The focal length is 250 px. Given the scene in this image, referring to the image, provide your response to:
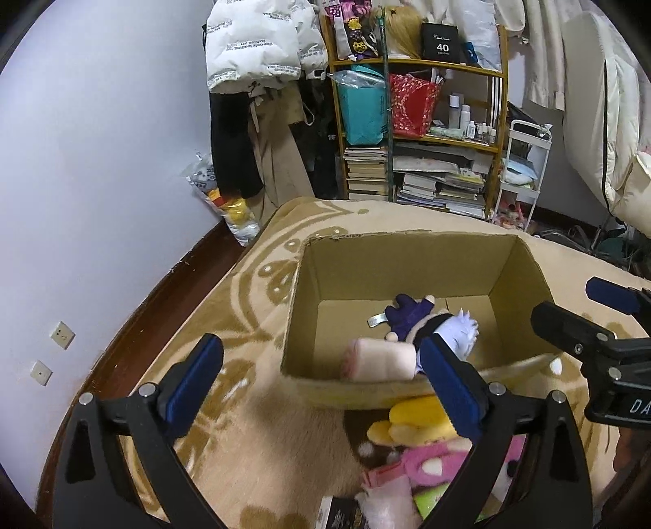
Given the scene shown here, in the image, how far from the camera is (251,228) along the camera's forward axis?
44.69 inches

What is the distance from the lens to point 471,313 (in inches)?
11.05

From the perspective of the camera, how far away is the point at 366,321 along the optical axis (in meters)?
0.297

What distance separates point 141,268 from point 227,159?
579mm

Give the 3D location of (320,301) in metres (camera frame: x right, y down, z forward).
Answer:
(-0.002, 0.046, 0.322)

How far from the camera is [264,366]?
276mm

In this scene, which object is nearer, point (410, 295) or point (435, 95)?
point (410, 295)

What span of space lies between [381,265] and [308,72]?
84.0cm

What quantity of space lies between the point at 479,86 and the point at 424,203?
66.5 centimetres

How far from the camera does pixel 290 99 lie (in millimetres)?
855

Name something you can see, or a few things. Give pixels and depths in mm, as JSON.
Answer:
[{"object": "open cardboard box", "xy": [407, 261], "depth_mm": 261}, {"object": "full shelf", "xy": [423, 134], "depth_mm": 845}, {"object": "yellow plush", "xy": [419, 419], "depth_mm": 157}, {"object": "pink plush", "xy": [435, 460], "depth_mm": 141}, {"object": "pink-swirl roll cushion", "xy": [381, 360], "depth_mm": 186}, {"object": "purple plush doll", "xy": [431, 326], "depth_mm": 231}]

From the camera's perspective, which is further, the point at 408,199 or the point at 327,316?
the point at 408,199

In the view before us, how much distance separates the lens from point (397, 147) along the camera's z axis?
95.5cm

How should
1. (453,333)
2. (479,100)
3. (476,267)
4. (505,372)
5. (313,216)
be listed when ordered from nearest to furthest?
(505,372), (453,333), (476,267), (313,216), (479,100)

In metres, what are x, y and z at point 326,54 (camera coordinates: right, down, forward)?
(0.016, -0.780, 0.683)

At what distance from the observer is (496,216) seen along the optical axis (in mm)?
967

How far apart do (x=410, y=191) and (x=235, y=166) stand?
748 millimetres

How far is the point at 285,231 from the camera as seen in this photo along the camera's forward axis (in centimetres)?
50.2
